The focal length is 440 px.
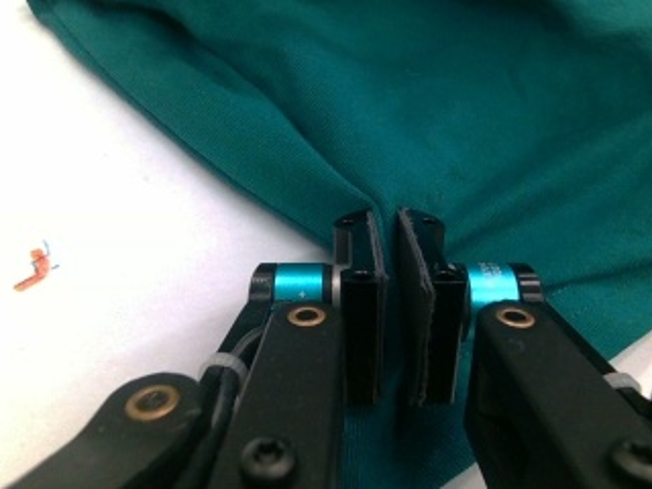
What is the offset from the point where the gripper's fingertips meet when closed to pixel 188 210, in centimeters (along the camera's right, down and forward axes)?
(-5.2, -1.7, 0.9)

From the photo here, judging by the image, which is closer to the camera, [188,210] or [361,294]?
[361,294]

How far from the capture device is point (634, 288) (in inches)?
4.19

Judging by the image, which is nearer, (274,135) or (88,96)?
(274,135)

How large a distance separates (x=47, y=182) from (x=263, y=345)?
9.5 centimetres

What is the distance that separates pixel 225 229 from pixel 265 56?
2.09 inches

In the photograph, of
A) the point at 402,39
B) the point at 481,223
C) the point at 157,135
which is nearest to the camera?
the point at 481,223

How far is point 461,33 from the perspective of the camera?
0.16 meters

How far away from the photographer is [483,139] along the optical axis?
12.8 centimetres

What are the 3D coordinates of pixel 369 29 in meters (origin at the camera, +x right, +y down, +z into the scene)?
(0.015, -0.075, 0.154)

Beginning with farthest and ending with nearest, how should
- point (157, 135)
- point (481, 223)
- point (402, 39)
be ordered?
point (402, 39) → point (157, 135) → point (481, 223)

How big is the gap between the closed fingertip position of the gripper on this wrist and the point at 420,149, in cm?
3.7

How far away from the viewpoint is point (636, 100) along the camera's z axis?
0.458 feet

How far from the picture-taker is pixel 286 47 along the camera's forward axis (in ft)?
0.43

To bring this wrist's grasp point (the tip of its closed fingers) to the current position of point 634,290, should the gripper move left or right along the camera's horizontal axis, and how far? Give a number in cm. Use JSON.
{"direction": "right", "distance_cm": 6.2}

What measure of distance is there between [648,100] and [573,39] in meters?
0.04

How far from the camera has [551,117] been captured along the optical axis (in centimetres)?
13.7

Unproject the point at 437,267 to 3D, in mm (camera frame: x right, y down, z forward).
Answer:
(21, 4, 81)

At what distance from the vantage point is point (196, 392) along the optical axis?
0.06 meters

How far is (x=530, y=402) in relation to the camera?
55mm

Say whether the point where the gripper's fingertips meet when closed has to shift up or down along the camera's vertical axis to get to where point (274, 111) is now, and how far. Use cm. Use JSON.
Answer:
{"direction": "up", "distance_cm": 4.4}

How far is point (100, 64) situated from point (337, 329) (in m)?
0.12

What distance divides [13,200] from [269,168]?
0.229ft

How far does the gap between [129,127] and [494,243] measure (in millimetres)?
109

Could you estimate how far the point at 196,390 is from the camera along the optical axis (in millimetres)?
61

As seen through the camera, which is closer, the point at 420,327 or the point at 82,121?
the point at 420,327

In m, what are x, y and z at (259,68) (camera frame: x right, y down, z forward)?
(-0.019, -0.052, 0.130)
